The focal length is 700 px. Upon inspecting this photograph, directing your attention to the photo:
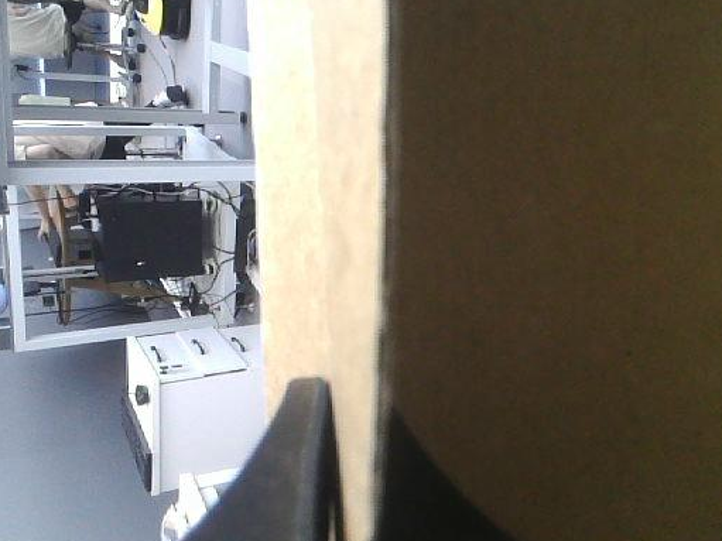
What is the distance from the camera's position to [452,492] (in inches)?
3.25

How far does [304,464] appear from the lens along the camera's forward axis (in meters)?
0.089

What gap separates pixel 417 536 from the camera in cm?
7.3

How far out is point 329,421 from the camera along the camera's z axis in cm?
10.3

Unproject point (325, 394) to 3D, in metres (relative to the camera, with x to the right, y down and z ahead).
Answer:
(-0.006, 0.019, 0.109)

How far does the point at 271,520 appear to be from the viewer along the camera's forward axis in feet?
0.250

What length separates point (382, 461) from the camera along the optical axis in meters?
0.089

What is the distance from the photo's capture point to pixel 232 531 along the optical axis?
0.074m

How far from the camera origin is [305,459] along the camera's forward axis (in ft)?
0.293

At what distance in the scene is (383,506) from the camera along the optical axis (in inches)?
3.12

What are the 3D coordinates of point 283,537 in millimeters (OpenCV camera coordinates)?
(-8, 27, 73)
